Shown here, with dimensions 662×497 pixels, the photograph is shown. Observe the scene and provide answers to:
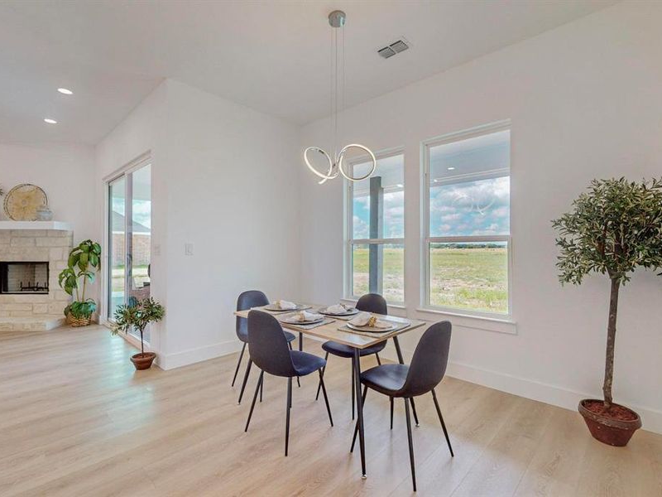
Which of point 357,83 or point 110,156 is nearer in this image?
point 357,83

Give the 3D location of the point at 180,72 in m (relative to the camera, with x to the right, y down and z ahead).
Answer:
(-1.52, -1.79, 3.29)

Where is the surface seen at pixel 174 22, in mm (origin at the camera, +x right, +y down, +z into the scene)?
(-1227, -1776, 2555)

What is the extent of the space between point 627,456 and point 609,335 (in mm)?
714

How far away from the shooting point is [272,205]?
14.5ft

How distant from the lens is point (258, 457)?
196 cm

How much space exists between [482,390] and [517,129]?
2.32m

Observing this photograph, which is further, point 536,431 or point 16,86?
point 16,86

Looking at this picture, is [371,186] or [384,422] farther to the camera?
[371,186]

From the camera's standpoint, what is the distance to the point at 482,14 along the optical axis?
239 cm

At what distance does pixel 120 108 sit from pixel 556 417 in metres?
5.66

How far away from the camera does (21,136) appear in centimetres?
528

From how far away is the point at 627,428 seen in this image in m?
1.90

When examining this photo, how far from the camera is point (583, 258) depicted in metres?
2.03

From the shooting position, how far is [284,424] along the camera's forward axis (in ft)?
7.64

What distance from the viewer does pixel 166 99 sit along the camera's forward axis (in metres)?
3.42

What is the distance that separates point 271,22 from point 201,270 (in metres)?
2.53

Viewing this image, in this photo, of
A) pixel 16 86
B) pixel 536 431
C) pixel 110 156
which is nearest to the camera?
pixel 536 431

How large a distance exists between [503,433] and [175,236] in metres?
3.42

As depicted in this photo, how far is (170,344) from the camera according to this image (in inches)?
135

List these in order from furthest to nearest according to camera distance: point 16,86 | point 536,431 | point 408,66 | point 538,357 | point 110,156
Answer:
1. point 110,156
2. point 16,86
3. point 408,66
4. point 538,357
5. point 536,431

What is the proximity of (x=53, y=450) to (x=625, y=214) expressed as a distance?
382 cm

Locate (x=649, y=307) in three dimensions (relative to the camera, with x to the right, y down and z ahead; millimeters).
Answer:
(2219, 411, 2137)
